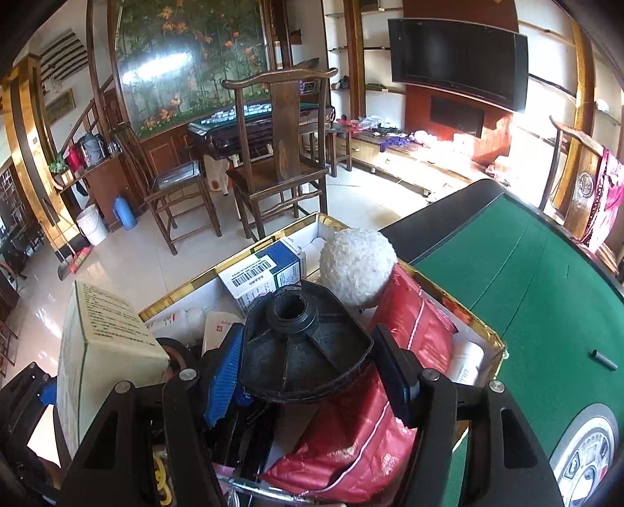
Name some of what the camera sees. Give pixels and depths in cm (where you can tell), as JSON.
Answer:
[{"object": "blue-and-white carton", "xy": [265, 273], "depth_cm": 20.3}, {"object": "gold-rimmed box", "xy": [488, 339], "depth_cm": 14.9}, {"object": "red foil bag", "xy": [387, 412]}, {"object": "round control panel", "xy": [585, 456]}, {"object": "white fluffy ball", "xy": [357, 269], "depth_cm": 16.5}, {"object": "white bottle", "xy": [466, 363], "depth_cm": 14.0}]

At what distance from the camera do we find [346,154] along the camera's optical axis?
2164mm

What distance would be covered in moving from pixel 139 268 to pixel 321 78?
1.672 meters

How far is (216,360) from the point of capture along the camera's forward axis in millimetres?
84

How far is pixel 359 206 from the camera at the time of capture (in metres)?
1.749

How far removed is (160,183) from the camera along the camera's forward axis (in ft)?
4.542

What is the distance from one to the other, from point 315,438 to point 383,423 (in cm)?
3.6

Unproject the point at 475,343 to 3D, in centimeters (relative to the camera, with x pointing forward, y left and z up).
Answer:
(15.6, -13.8, -6.5)

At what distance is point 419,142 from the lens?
1817 mm

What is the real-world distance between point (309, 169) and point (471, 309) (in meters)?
1.047

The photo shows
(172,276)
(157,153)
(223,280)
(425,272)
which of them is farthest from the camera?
(157,153)

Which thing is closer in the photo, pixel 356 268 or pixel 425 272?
pixel 356 268

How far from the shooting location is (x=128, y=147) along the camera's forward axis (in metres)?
1.050

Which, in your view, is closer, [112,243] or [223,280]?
[223,280]

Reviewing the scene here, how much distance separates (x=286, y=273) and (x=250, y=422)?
0.127 meters

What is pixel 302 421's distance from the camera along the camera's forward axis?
15.1 cm

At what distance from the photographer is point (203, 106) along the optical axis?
2070 millimetres

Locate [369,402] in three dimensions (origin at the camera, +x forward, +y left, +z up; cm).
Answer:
(10.9, -3.2, -7.2)
